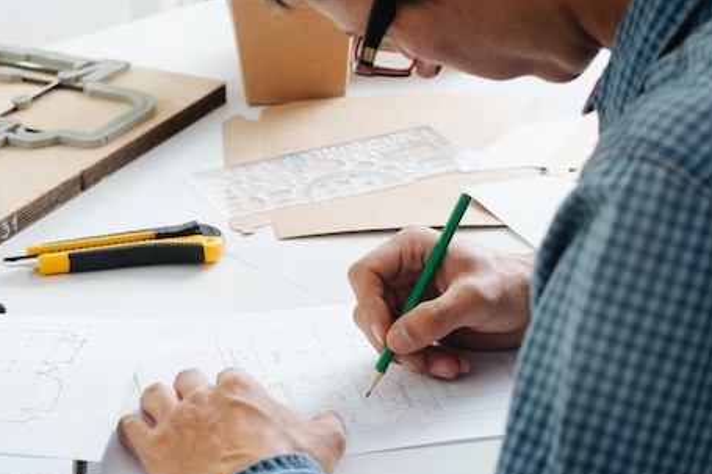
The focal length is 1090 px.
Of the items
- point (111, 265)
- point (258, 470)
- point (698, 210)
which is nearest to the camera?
point (698, 210)

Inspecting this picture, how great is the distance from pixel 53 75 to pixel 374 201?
1.81ft

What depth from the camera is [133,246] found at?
1095mm

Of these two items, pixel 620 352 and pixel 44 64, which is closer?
pixel 620 352

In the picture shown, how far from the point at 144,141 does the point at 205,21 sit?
55 centimetres

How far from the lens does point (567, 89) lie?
5.25 ft

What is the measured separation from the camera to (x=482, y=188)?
1.27m

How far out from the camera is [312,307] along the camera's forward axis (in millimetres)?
1041

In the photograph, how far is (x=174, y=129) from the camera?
1.41 metres

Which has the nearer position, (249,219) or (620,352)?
(620,352)

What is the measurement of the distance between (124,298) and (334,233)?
250mm

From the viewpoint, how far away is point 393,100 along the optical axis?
151cm

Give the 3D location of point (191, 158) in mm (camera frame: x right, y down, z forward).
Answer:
(-205, -97, 1348)

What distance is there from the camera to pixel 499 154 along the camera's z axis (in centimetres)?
136

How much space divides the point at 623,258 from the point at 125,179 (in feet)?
2.88

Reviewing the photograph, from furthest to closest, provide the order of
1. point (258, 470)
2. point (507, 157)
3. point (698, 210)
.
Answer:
point (507, 157) → point (258, 470) → point (698, 210)

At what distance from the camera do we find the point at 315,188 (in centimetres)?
127

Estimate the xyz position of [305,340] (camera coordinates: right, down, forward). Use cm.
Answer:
(-5, 9, 98)

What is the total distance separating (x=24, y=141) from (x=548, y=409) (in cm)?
92

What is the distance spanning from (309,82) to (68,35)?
1.54 meters

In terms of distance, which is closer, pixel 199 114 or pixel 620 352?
pixel 620 352

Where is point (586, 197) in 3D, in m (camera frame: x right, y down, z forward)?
(0.12, -0.02, 0.55)

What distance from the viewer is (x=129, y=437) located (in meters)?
0.83
